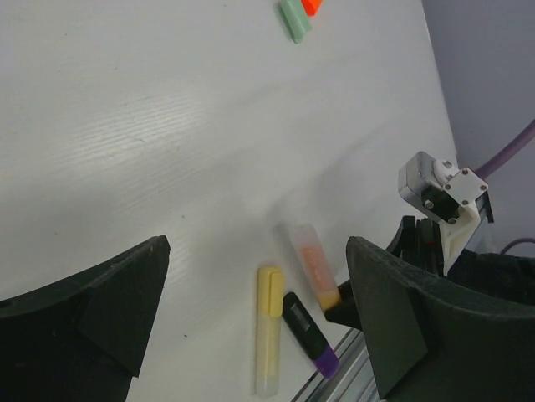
The TCP must translate sideways to align with the stubby black plastic highlighter, by 3 cm to the right.
The approach-axis offset between the TCP and the stubby black plastic highlighter is 4 cm.
